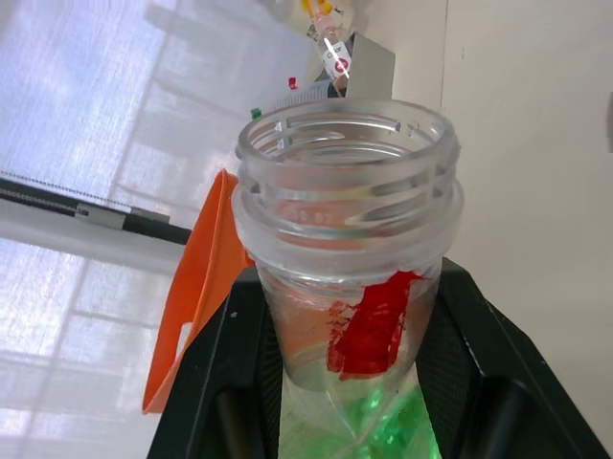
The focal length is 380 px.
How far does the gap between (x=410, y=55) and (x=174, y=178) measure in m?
0.512

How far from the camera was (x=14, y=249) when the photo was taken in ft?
1.998

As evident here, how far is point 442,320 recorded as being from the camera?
68mm

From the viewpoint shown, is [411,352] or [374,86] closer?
[411,352]

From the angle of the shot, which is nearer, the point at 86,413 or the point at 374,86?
the point at 374,86

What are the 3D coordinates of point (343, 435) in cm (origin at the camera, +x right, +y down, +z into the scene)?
(0.9, 4.8, 8.6)

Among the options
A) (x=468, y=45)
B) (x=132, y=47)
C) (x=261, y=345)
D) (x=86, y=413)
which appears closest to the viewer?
(x=261, y=345)

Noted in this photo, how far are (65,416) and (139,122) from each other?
528 millimetres

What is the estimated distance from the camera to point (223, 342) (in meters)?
0.062

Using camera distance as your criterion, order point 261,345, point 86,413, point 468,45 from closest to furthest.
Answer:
point 261,345 → point 468,45 → point 86,413

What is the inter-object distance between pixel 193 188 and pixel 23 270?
1.026ft

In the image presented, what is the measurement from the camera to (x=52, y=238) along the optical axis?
63.1 cm

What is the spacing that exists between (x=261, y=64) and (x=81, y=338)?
0.677 metres

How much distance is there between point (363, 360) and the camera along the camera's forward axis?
65 millimetres

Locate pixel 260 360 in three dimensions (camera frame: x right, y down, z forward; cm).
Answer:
(-0.7, 2.2, 6.1)

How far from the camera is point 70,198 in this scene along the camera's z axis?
635 mm

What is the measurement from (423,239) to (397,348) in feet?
0.068

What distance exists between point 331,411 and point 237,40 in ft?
3.051

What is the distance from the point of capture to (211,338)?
2.50 inches

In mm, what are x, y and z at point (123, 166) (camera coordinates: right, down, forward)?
(-339, -115, 710)

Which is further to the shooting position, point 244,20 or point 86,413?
point 244,20

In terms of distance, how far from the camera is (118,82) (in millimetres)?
738

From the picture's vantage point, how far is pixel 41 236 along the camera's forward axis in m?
0.625
